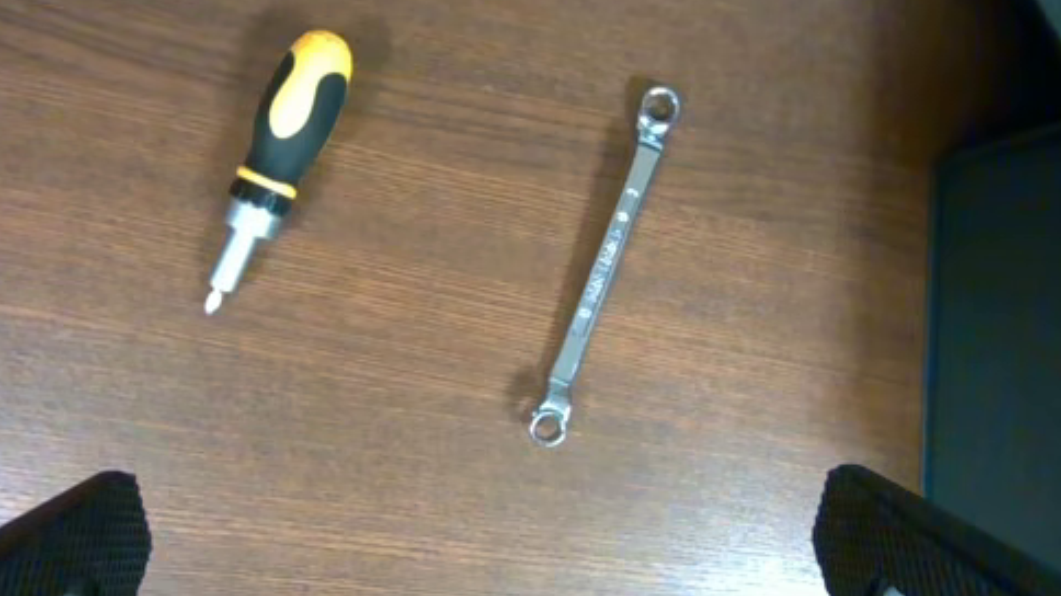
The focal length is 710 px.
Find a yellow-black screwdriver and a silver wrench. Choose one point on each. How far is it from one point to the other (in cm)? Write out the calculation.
Yellow-black screwdriver: at (305, 93), depth ≈ 27.2 cm
Silver wrench: at (656, 115), depth ≈ 32.6 cm
Gap in the image plane ≈ 14.7 cm
Depth gap = 32.6 - 27.2 = 5.4 cm
Distance = √(gap in the image plane² + depth gap²) = √(14.7² + 5.4²) = 15.7 cm
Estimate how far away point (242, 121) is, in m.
0.298
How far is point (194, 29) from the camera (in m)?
0.297
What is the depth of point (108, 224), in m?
0.287
